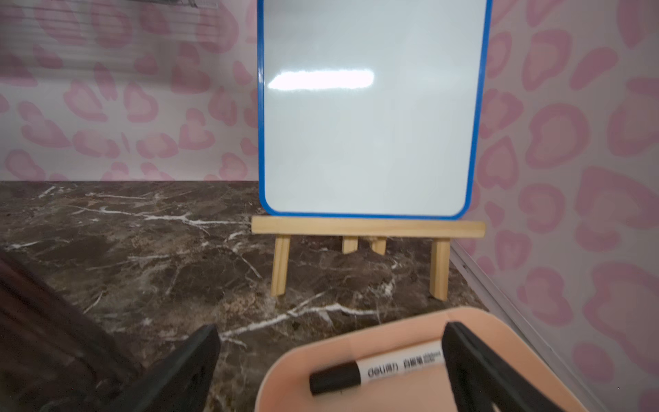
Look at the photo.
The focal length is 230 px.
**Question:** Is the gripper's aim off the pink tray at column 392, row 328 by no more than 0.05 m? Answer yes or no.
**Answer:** no

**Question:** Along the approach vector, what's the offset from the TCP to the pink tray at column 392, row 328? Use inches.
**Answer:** About 2.4 in.

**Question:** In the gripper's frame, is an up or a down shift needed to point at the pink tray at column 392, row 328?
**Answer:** Down.

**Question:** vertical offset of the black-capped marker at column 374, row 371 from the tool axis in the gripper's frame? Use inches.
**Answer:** Down 3.9 in.

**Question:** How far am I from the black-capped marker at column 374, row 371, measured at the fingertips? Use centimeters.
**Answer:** Roughly 11.5 cm.

